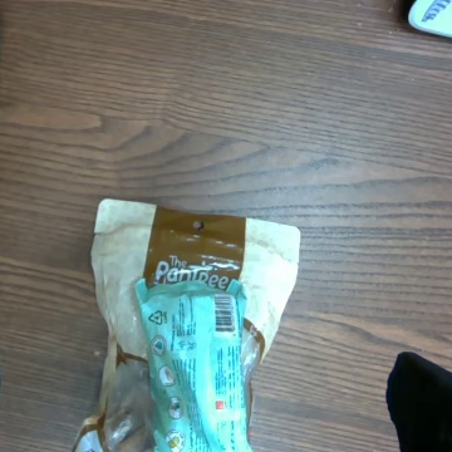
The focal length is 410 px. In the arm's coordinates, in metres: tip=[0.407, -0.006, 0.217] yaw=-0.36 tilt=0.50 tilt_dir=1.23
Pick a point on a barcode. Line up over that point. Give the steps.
Barcode: pixel (225, 300)
Where the gripper would land: (188, 287)
Offset right in the image ≈ 0.025 m
Offset up in the image ≈ -0.008 m
Image right, in the arm's axes = (cos(yaw), sin(yaw)) = (cos(-0.36), sin(-0.36)) = (0.936, -0.352)
Image up, in the arm's axes = (-sin(yaw), cos(yaw)) = (0.352, 0.936)
Move = offset right * image right + offset up * image up = 0.025 * (0.936, -0.352) + (-0.008) * (0.352, 0.936) = (0.021, -0.016) m
Goal = tip + move = (0.407, -0.006) + (0.021, -0.016) = (0.428, -0.022) m
Length of the move = sqrt(0.021^2 + (-0.016)^2) = 0.026 m
Lined up to begin with (within 0.02 m)? 0.026 >= 0.02, so no
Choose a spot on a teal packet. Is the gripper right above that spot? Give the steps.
Teal packet: pixel (191, 312)
Where the gripper would land: (188, 287)
Offset right in the image ≈ 0.002 m
Offset up in the image ≈ -0.014 m
Image right, in the arm's axes = (cos(yaw), sin(yaw)) = (cos(-0.36), sin(-0.36)) = (0.936, -0.352)
Image up, in the arm's axes = (-sin(yaw), cos(yaw)) = (0.352, 0.936)
Move = offset right * image right + offset up * image up = 0.002 * (0.936, -0.352) + (-0.014) * (0.352, 0.936) = (-0.003, -0.014) m
Goal = tip + move = (0.407, -0.006) + (-0.003, -0.014) = (0.404, -0.020) m
Length of the move = sqrt((-0.003)^2 + (-0.014)^2) = 0.014 m
Lined up (within 0.02 m)? 0.014 < 0.02, so yes
